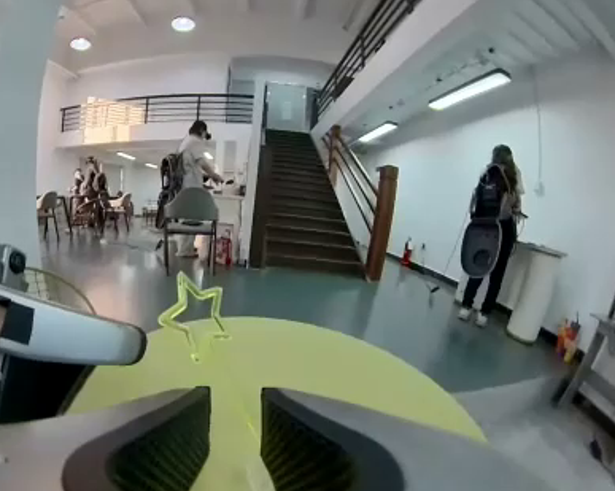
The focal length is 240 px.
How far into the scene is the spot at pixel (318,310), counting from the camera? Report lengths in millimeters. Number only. 1809
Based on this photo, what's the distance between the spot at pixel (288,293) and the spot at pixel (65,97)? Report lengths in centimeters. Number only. 895.4
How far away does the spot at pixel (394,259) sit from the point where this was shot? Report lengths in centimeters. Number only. 435.7
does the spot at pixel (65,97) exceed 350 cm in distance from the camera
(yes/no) Yes
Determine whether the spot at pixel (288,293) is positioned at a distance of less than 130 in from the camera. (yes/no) Yes
